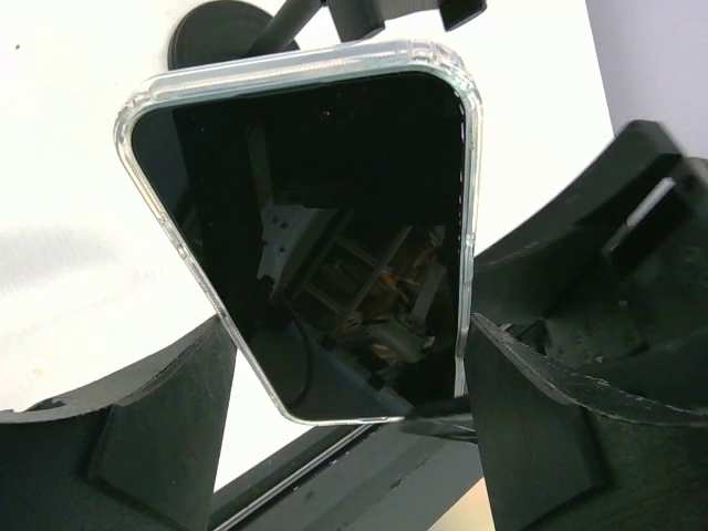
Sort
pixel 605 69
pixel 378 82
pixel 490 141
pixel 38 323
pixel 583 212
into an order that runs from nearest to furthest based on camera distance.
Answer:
pixel 378 82 < pixel 583 212 < pixel 38 323 < pixel 490 141 < pixel 605 69

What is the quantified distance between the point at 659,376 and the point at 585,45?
2.253 ft

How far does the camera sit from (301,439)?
1.230ft

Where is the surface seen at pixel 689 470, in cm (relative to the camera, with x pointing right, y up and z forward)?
(3.9, -2.3, 5.1)

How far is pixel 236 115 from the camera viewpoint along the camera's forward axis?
86 mm

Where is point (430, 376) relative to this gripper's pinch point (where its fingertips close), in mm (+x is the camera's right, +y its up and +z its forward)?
(28, -19, 1)

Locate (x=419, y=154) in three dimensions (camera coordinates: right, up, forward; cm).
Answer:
(1.4, 2.5, 9.2)

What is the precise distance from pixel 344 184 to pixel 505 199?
1.550 feet

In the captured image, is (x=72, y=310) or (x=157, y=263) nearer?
(x=72, y=310)

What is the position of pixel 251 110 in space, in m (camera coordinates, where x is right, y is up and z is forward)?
(-0.021, 0.032, 0.085)

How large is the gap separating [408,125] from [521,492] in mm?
82

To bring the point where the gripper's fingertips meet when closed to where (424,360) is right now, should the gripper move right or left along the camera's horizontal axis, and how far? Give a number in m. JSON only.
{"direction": "right", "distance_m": 0.024}

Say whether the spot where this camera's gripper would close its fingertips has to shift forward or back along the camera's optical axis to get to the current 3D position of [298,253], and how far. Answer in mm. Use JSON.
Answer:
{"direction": "back", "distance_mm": 35}

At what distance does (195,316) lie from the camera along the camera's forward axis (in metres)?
0.33

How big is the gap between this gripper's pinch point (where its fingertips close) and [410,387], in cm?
3.3

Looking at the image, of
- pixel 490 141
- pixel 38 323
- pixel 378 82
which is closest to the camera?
pixel 378 82

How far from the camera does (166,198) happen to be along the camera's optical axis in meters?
0.10

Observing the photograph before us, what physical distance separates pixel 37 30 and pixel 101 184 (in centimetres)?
10.1

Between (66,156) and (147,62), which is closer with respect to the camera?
(66,156)

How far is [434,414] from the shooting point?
0.16 meters

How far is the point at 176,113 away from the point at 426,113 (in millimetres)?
49

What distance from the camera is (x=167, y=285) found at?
0.32 meters

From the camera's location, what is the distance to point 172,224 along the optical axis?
0.10 meters

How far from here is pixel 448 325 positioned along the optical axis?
13.3 cm

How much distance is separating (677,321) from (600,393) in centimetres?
7.9

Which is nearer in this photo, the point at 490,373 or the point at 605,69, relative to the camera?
the point at 490,373

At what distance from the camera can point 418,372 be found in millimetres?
149
